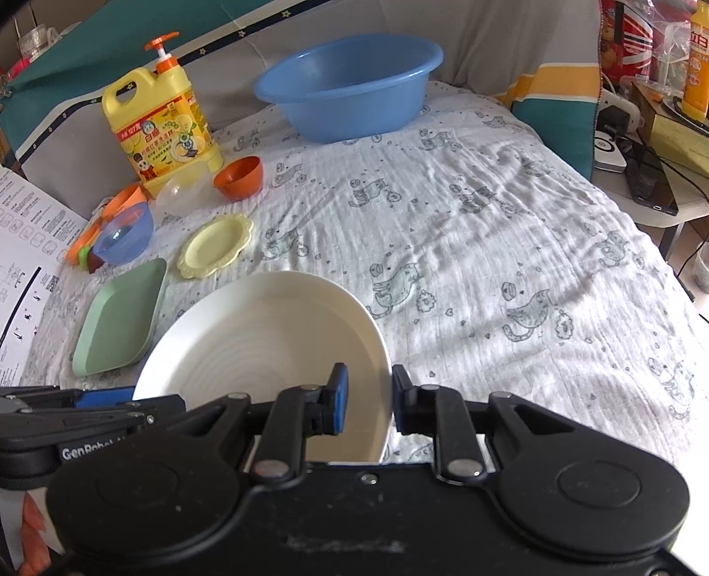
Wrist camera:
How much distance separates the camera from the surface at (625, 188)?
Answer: About 13.1 inches.
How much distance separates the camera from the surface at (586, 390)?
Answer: About 6.4 inches.
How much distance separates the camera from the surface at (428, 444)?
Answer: About 6.7 inches.
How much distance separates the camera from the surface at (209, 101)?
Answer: About 19.7 inches.
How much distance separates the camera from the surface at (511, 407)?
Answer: About 3.1 inches.
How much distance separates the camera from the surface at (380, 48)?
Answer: About 17.5 inches.
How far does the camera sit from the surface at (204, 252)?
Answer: Roughly 13.2 inches.
